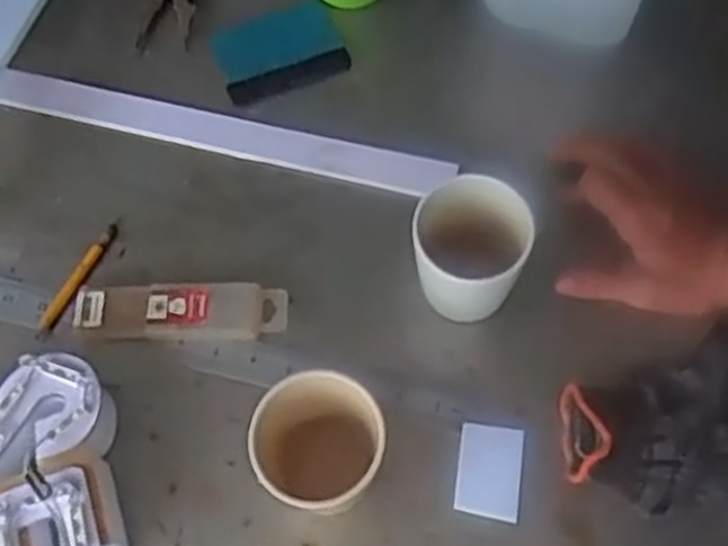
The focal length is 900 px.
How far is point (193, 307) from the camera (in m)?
0.596
